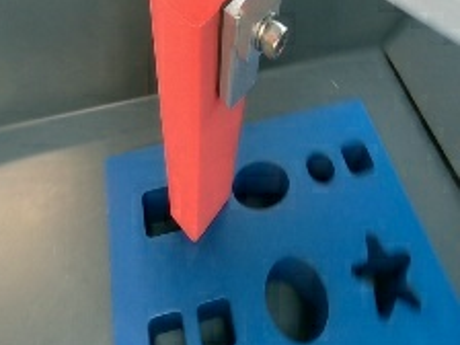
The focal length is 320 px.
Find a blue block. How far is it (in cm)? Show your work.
Position in the image: (319, 267)
Edges: (112, 256), (428, 245)
Size in the image = √((428 - 112)² + (256 - 245)²) = 316 px
Real size ≈ 22.8 cm
Distance from the camera = focal length · real size / size in the image = 320 · 22.8 / 316 = 23.1 cm
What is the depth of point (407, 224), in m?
0.24
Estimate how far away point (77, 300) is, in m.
0.26
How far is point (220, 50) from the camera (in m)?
0.13
